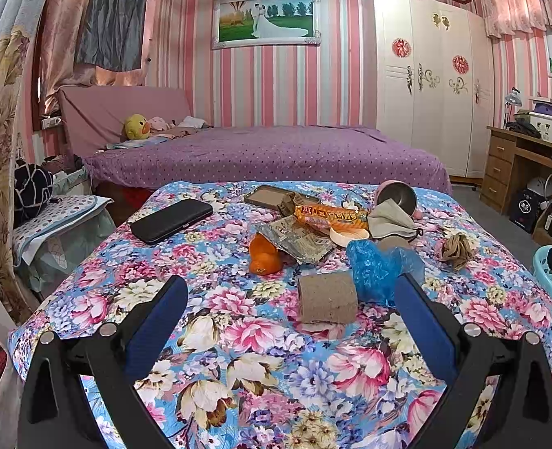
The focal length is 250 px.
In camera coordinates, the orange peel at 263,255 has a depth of 31 cm.
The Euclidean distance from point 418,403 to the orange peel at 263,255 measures 24 cm.
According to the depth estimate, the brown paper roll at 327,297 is 23 cm from the camera.
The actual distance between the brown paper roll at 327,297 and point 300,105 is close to 292 cm.
